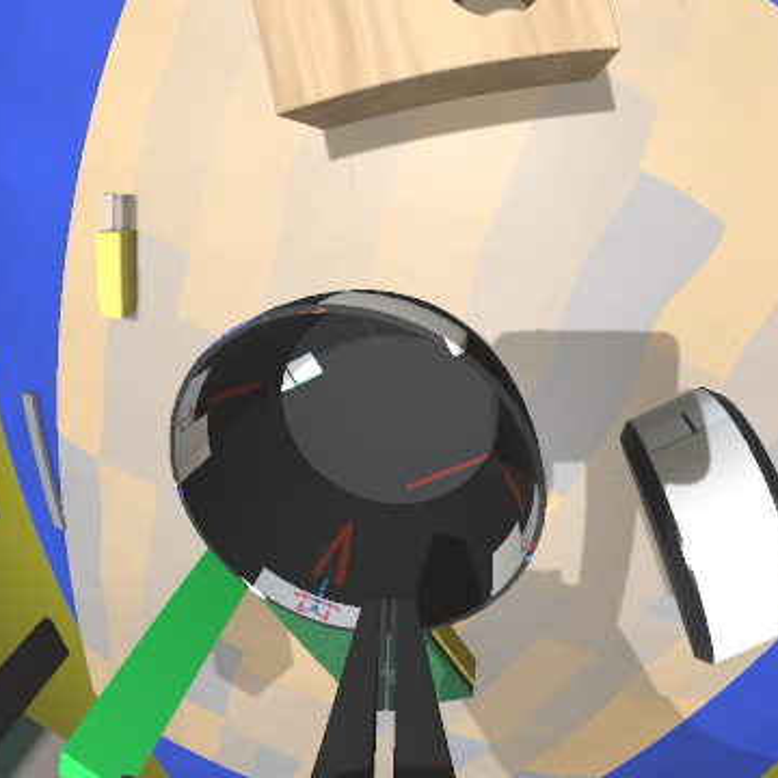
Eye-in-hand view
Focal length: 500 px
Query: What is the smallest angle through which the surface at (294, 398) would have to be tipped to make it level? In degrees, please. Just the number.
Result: 1
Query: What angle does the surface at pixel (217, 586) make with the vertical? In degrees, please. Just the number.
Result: 0
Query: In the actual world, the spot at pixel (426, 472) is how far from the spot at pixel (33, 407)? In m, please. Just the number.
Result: 0.214
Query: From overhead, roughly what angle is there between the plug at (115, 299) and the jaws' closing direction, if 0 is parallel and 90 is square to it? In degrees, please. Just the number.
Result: 85
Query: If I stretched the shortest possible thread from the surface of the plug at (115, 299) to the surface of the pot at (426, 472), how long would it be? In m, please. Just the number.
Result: 0.067
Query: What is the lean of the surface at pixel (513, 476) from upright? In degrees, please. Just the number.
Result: 11
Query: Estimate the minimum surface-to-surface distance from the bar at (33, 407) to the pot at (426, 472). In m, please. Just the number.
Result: 0.150
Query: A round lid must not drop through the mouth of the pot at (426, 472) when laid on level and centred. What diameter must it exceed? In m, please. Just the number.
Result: 0.102
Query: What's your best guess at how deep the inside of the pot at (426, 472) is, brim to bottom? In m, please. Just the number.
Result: 0.059
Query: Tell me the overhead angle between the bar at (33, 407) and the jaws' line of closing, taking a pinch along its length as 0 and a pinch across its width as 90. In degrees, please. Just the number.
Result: 84
